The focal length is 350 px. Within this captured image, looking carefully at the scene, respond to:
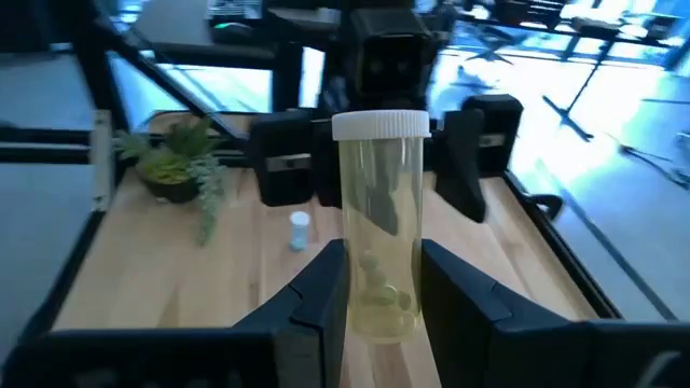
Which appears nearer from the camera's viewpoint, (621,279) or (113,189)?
(113,189)

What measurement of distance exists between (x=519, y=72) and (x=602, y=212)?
78.11 inches

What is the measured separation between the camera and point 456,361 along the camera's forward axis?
75 millimetres

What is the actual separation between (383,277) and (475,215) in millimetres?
110

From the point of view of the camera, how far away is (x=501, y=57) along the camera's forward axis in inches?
144.67

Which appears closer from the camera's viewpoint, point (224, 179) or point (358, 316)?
point (358, 316)

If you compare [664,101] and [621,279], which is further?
[664,101]

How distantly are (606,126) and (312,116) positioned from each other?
11.847 ft

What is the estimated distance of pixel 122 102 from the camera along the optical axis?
524 millimetres

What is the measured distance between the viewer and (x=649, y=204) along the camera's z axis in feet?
7.50

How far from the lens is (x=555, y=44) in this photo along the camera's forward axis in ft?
12.41

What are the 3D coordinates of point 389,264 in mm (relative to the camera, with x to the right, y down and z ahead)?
(11, 20, 99)

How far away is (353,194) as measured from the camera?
9.8 cm

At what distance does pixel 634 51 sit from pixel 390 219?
5461 mm

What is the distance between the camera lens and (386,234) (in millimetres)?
98

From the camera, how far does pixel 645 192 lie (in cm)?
238.8

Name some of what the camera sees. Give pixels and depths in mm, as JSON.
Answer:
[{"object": "pale yellow medicine bottle", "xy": [380, 226], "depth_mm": 98}]

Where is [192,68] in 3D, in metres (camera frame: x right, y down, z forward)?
(-0.404, -0.317, 0.879)
